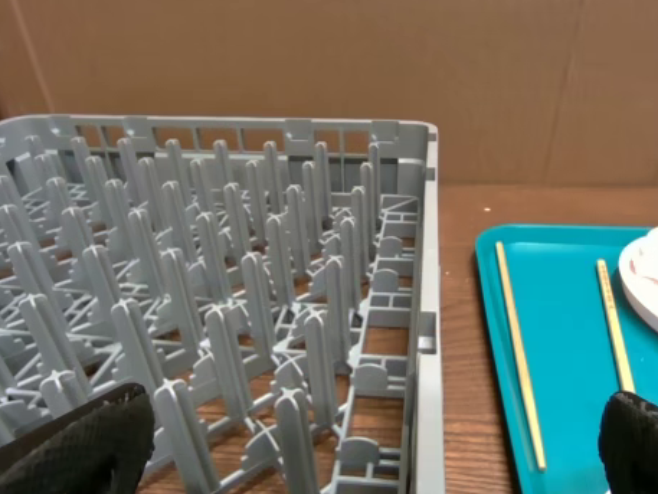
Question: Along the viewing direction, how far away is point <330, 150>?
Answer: 52.5 cm.

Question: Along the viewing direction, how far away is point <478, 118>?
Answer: 55.1 cm.

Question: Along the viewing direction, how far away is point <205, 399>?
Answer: 30.0 cm.

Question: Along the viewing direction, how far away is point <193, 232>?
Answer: 45.5 cm.

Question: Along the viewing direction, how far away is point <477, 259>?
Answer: 43.6 cm.

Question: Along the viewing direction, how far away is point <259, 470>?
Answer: 25.4 cm.

